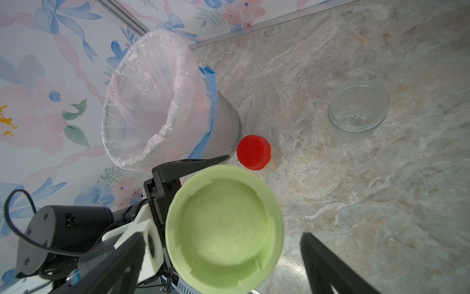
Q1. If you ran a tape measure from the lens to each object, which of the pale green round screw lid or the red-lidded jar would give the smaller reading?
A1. The pale green round screw lid.

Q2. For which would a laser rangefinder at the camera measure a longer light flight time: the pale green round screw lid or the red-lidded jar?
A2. The red-lidded jar.

